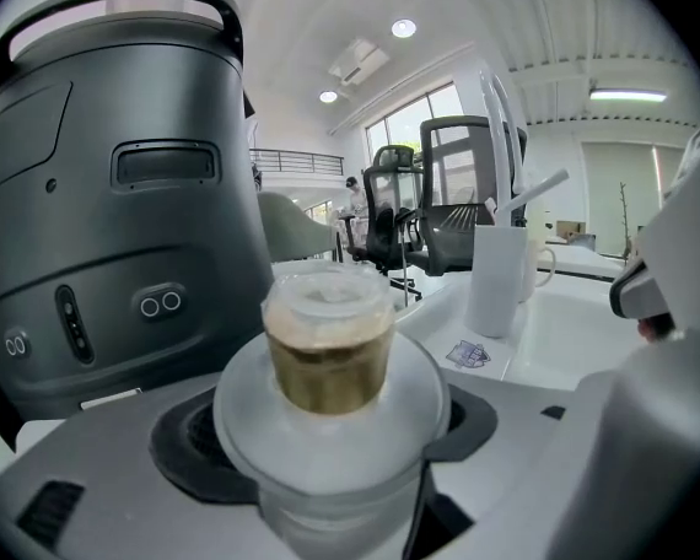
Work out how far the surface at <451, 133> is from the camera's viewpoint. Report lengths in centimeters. 52.2 centimeters.
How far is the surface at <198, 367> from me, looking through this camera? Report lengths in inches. 6.9 inches.
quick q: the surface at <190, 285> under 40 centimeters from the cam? Yep.
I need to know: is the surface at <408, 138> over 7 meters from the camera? Nope.
